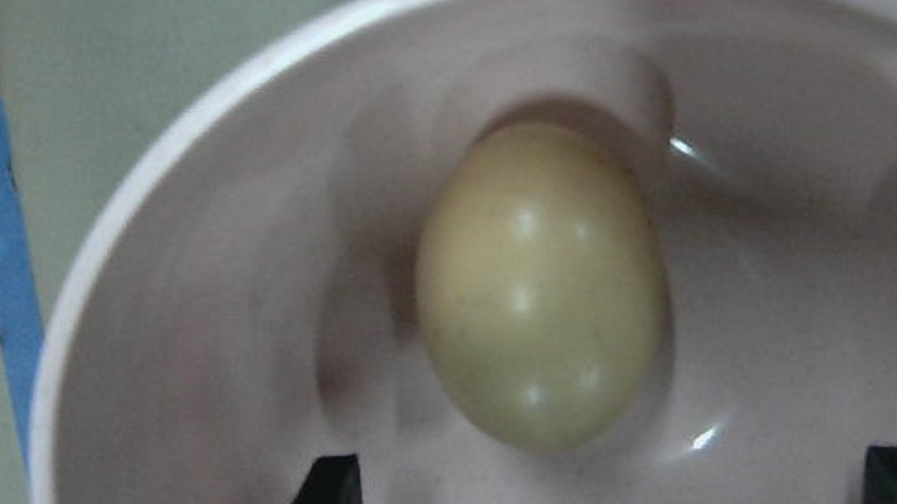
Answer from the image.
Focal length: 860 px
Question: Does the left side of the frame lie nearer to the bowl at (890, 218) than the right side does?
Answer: no

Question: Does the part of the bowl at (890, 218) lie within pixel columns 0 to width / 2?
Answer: no

